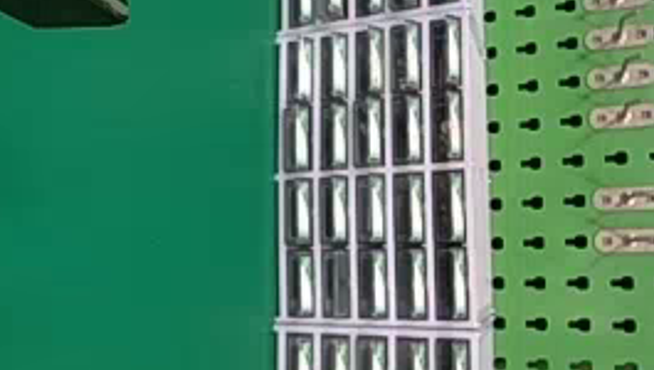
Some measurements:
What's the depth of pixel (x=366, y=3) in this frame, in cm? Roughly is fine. Roughly 60 centimetres
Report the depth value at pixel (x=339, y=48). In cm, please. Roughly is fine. Roughly 60 centimetres
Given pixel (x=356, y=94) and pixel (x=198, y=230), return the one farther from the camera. Pixel (x=356, y=94)
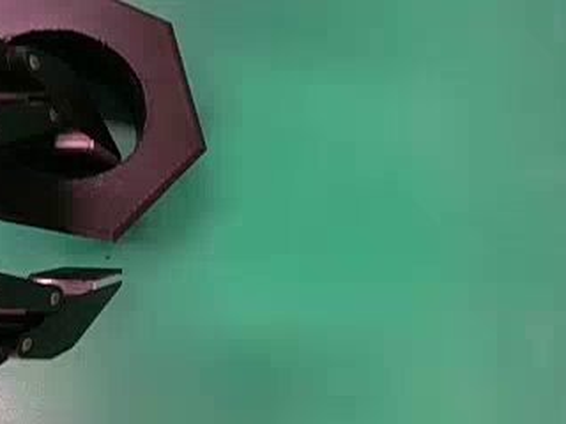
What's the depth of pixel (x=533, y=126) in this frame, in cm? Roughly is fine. Roughly 32 centimetres
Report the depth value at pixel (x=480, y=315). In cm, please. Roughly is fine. Roughly 29 centimetres
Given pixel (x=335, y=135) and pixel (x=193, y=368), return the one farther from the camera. Pixel (x=335, y=135)
